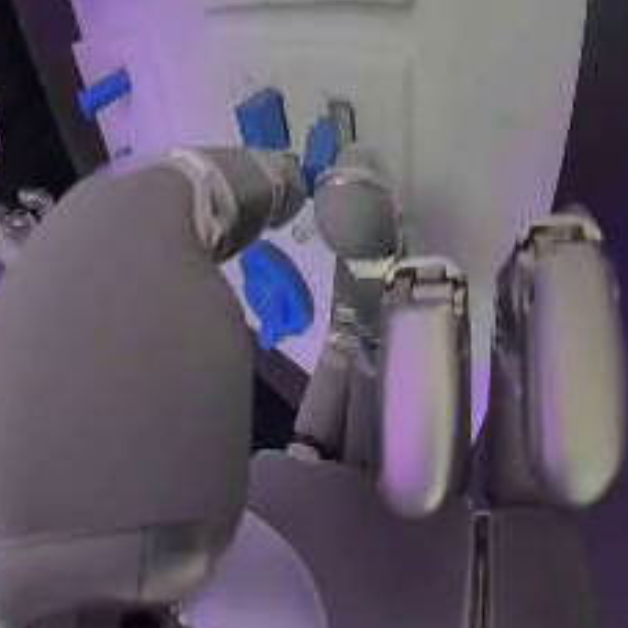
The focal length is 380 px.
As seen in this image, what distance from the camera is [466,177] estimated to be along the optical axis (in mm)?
119

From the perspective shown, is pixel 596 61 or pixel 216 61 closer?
pixel 596 61

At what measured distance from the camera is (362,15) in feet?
0.354

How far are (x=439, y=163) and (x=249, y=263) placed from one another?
0.147m

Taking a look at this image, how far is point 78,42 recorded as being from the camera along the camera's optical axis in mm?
256

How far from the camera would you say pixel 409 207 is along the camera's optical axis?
142mm

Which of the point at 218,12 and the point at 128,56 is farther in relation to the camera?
the point at 128,56

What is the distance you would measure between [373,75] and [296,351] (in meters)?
0.208

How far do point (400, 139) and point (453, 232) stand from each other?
0.118ft

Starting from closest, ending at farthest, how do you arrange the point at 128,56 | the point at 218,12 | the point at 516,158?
the point at 516,158
the point at 218,12
the point at 128,56

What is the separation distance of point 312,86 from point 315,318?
135 mm

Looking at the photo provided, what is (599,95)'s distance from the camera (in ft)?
0.255

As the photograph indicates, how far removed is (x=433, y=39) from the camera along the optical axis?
9.9cm

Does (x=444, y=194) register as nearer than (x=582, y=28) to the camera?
No

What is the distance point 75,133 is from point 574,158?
1.910ft

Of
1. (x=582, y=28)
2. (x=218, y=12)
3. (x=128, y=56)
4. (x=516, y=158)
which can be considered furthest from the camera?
(x=128, y=56)

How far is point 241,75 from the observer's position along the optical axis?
0.154m

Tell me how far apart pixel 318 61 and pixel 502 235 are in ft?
0.275

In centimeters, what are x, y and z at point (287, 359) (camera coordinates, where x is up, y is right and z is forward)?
(-3.3, -2.4, 33.9)

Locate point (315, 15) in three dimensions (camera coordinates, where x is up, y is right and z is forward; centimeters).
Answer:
(8.8, 0.2, 11.9)

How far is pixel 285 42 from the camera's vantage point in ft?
0.431

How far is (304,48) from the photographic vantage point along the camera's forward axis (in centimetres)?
12.5

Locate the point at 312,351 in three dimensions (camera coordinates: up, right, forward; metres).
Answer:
(-0.022, -0.001, 0.276)
